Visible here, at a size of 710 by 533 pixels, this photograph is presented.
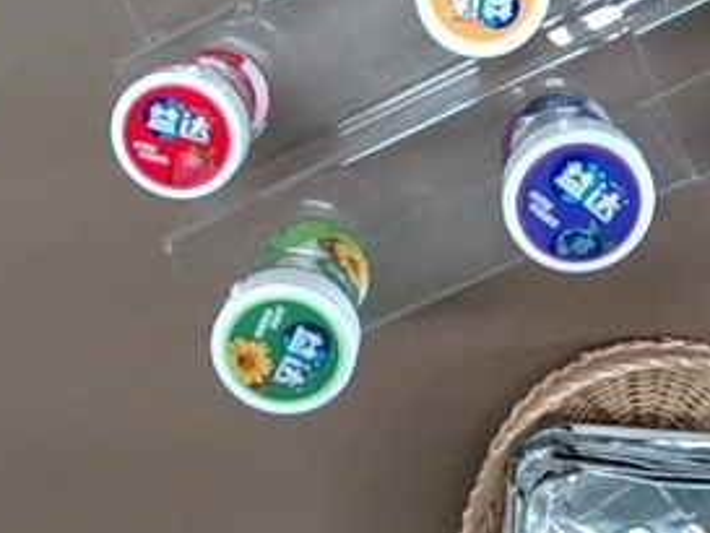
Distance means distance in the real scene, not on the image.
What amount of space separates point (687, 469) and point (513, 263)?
152mm

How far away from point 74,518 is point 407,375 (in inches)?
9.17

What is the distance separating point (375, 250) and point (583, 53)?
0.510 ft

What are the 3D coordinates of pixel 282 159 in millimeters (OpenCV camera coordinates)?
(-40, -60, 587)

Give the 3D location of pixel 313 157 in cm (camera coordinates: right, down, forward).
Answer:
(-2.3, -6.2, 58.5)

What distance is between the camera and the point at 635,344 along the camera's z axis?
0.607m

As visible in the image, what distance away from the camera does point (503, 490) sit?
2.044 feet

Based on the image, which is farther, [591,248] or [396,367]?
[396,367]

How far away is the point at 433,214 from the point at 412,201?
17 millimetres

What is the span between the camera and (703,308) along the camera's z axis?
602mm

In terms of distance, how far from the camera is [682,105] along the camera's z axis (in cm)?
53.9

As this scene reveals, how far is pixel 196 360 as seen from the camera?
2.098 ft

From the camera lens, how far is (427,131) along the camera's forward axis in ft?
1.873

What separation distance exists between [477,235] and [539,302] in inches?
2.85

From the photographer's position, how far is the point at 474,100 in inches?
21.17

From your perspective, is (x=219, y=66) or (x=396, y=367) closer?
(x=219, y=66)

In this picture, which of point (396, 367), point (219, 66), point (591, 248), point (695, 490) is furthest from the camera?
point (396, 367)

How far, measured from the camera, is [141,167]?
430mm

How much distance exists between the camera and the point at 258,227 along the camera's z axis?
0.572 metres

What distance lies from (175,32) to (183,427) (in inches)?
9.58

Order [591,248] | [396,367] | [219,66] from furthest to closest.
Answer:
[396,367], [219,66], [591,248]

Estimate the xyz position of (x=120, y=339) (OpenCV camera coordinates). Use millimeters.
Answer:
(-139, 43, 644)

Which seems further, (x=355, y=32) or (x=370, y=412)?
(x=370, y=412)
